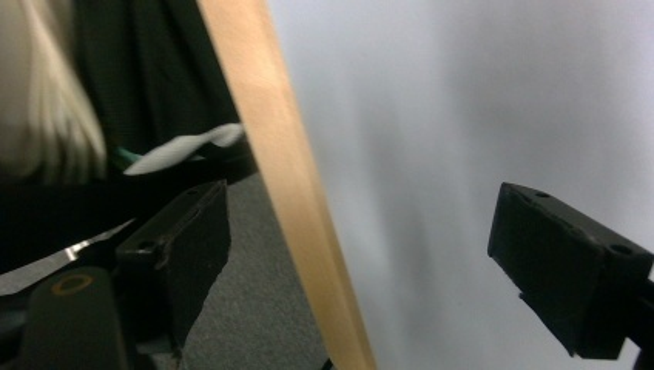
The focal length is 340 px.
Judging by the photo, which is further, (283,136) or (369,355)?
(369,355)

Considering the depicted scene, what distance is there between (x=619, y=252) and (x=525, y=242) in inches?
0.89

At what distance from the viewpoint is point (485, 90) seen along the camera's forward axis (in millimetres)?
141

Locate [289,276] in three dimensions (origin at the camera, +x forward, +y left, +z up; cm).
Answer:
(90.4, 10.0, -24.8)

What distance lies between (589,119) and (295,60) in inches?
4.99

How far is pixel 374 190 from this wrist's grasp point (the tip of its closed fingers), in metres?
0.050

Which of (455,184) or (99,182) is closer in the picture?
(455,184)

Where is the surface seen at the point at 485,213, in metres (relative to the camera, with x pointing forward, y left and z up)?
(0.156, -0.074, -0.014)

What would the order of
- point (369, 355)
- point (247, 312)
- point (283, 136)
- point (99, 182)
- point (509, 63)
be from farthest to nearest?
1. point (247, 312)
2. point (99, 182)
3. point (369, 355)
4. point (283, 136)
5. point (509, 63)

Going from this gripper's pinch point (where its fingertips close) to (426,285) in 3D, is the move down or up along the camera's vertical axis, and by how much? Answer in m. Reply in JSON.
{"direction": "down", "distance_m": 0.046}

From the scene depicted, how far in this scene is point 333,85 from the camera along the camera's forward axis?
0.489 ft

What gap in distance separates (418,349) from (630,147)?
0.454 ft

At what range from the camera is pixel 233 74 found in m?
0.171

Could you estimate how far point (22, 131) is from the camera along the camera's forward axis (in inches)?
8.41

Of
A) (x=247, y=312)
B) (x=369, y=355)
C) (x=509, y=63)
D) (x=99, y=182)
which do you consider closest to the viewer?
(x=509, y=63)

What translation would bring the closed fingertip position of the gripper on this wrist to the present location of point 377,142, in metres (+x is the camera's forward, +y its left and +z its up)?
(0.041, -0.014, 0.026)

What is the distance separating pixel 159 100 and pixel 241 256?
28.86 inches

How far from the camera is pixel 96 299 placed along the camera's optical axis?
5.5cm

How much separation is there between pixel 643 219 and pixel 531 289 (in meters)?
0.111

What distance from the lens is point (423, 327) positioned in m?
0.179

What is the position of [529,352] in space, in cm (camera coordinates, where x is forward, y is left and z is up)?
(17.5, -10.7, -8.8)

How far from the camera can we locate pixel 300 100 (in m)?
0.153

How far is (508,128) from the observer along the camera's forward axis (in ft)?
0.473

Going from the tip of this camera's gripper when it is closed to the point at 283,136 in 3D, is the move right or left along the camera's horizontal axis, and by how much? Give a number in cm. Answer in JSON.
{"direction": "left", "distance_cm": 3.1}

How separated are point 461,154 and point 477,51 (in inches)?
1.71

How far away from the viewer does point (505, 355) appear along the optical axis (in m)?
0.178

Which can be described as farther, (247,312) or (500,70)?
(247,312)
